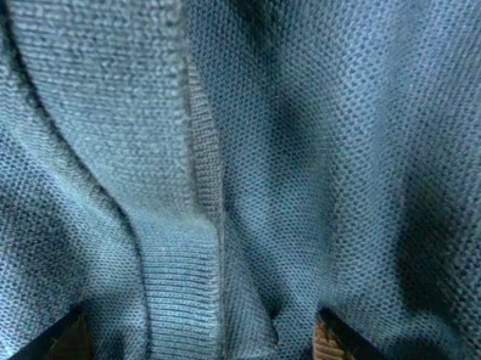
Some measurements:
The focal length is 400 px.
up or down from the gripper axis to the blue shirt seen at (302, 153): up
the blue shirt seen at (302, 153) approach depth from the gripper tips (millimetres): 14
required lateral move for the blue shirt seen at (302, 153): right
